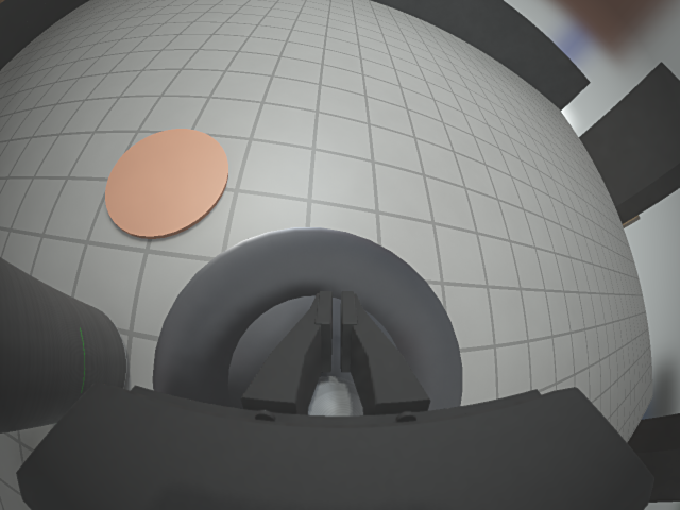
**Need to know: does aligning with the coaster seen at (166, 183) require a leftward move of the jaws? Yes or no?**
yes

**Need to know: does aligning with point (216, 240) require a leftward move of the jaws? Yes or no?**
yes

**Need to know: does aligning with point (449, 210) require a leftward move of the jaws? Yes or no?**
no

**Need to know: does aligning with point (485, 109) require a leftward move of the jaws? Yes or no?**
no

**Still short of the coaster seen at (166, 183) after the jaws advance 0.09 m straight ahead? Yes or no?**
no

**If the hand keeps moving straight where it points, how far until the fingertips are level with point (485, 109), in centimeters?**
29.5 cm

